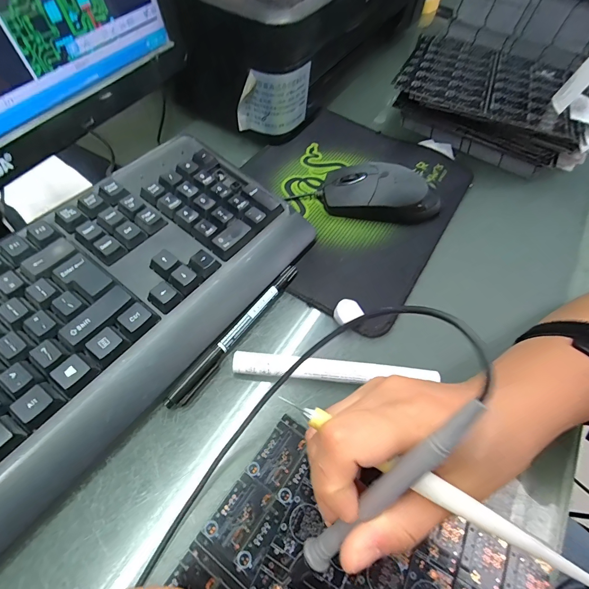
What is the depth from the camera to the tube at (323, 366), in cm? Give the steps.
Edge pixels: (233, 362), (441, 380)
Physical span across the view ≈ 14.8 cm
Span in pixels = √((441 − 233)² + (380 − 362)²) = 209 px
Focal length ≈ 350 px
Depth = focal length × physical span / span in pixels = 350 × 14.8 / 209 = 24.8 cm
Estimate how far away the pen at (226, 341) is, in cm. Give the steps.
Edge pixels: (297, 269), (169, 409)
Physical span across the view ≈ 14.2 cm
Span in pixels = √((297 − 169)² + (409 − 269)²) = 190 px
Depth = focal length × physical span / span in pixels = 350 × 14.2 / 190 = 26.2 cm
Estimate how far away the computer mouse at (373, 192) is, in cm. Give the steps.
Edge pixels: (321, 186), (440, 199)
Physical span across the view ≈ 11.4 cm
Span in pixels = √((440 − 321)² + (199 − 186)²) = 120 px
Depth = focal length × physical span / span in pixels = 350 × 11.4 / 120 = 33.2 cm
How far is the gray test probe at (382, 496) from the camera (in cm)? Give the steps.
Edge pixels: (307, 564), (481, 402)
Physical span across the view ≈ 10.3 cm
Span in pixels = √((481 − 307)² + (564 − 402)²) = 238 px
Depth = focal length × physical span / span in pixels = 350 × 10.3 / 238 = 15.1 cm
